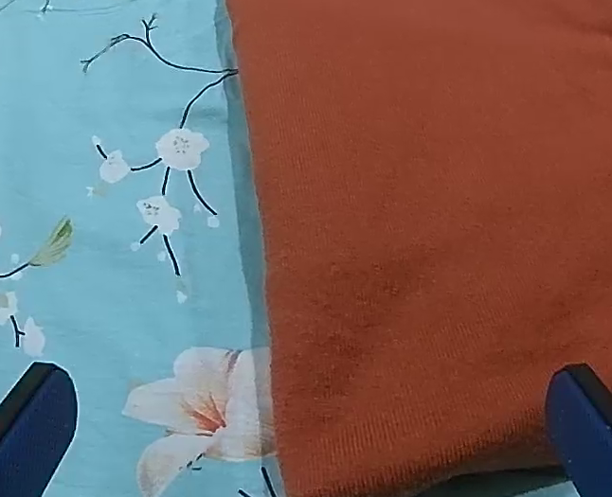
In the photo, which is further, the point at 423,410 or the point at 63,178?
the point at 63,178

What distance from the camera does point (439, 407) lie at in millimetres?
167

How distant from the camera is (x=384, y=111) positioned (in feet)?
0.769

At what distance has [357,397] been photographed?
0.173 metres

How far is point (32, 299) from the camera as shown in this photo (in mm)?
237

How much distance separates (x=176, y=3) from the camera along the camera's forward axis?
13.67 inches

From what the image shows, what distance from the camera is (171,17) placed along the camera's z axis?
0.341 metres

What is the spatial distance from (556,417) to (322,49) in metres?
0.203

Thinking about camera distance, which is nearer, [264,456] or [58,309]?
[264,456]

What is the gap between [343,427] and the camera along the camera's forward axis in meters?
0.168

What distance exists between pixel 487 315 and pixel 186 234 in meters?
0.135

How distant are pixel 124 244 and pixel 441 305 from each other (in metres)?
0.142

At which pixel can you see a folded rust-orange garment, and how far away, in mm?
(502,191), 209 mm

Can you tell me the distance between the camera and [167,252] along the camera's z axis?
9.74 inches

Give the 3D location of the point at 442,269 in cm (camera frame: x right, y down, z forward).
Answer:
(4.6, 0.7, 19.3)

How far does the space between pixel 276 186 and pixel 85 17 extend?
239mm

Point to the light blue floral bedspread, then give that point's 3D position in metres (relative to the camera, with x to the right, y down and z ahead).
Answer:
(19, 153), at (-0.158, -0.050, 0.292)

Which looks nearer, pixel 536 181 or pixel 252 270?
pixel 536 181

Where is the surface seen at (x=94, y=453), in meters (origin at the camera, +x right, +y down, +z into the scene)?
(-0.076, 0.076, 0.194)
